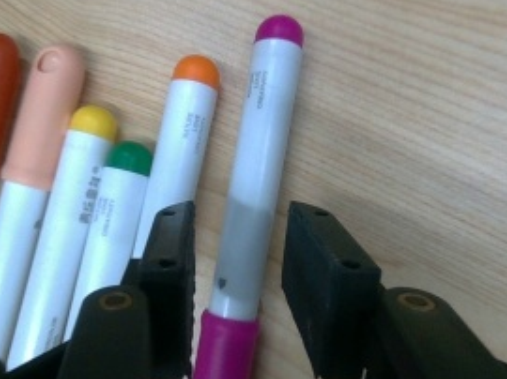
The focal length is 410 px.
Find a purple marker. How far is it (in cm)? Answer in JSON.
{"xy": [230, 325], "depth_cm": 11.6}
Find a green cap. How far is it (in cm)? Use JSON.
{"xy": [130, 154], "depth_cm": 12.5}
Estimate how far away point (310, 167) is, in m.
0.128
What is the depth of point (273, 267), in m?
0.129
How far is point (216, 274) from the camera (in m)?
0.121
